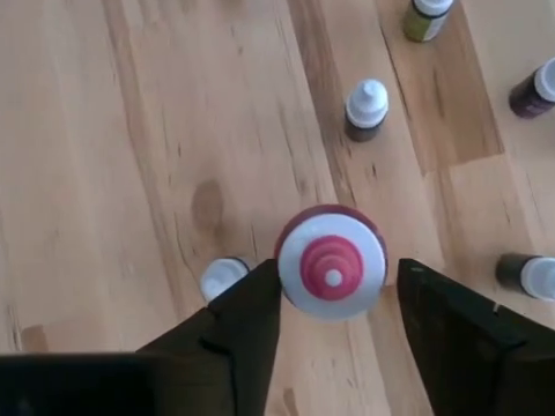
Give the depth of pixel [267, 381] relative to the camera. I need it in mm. Roughly 87 millimetres
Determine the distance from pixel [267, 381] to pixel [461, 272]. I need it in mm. Roughly 133 millimetres
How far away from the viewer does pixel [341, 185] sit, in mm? Roughly 191 millimetres
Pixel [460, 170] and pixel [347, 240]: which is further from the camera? Pixel [460, 170]
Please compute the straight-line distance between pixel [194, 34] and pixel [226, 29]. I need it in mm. Roughly 17 millimetres
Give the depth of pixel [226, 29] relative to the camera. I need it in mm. Roughly 207 millimetres
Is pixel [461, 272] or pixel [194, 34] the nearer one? Pixel [461, 272]
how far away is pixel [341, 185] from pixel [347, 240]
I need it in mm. Roughly 102 millimetres
